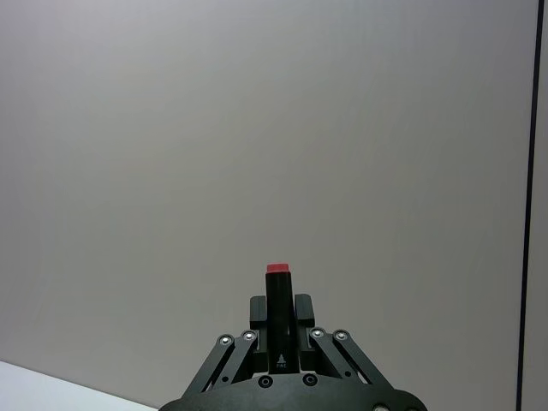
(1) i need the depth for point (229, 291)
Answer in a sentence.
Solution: The z-distance from the camera to point (229, 291) is 436 mm.
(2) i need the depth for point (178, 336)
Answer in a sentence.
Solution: The z-distance from the camera to point (178, 336) is 472 mm.
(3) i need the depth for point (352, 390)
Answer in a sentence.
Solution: The z-distance from the camera to point (352, 390) is 96 mm.
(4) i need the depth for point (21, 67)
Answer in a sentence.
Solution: The z-distance from the camera to point (21, 67) is 537 mm.
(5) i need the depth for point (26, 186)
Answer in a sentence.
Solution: The z-distance from the camera to point (26, 186) is 556 mm.
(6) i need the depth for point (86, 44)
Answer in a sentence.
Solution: The z-distance from the camera to point (86, 44) is 486 mm.
